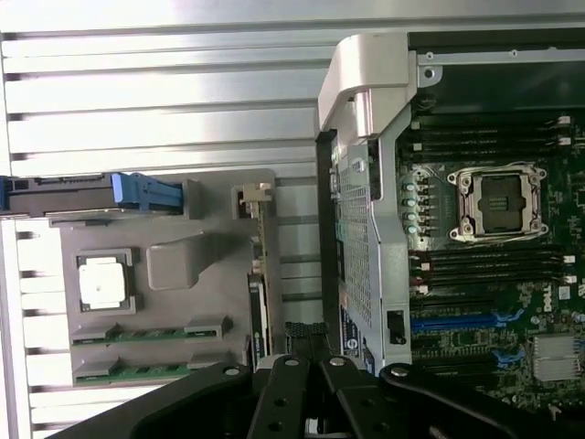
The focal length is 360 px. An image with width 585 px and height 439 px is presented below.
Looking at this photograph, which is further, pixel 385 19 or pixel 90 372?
pixel 385 19

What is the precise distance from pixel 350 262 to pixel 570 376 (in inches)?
10.73

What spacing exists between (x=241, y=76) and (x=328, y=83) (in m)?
0.145

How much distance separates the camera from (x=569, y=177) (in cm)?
36.1

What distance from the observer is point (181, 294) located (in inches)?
14.28

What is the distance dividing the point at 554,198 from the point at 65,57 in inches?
20.35

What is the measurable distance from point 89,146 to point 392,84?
30.8cm

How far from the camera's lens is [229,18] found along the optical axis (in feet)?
1.198

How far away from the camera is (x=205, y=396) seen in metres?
0.088

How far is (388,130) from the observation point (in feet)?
0.717

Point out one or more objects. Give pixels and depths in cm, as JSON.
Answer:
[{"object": "motherboard", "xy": [494, 265], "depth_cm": 36.0}, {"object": "CPU chip", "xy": [101, 283], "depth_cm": 34.6}, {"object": "CPU socket", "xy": [500, 202], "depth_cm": 35.7}]

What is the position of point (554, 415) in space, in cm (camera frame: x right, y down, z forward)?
(26.6, 19.5, 36.1)

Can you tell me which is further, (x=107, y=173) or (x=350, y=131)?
(x=350, y=131)

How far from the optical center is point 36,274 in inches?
14.49

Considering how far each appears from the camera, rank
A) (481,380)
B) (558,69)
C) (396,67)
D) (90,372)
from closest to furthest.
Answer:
(396,67)
(558,69)
(90,372)
(481,380)

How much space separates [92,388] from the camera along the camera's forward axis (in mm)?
371

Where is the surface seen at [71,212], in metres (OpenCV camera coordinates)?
(-0.132, -0.007, 0.214)

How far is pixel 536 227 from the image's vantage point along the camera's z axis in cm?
35.6
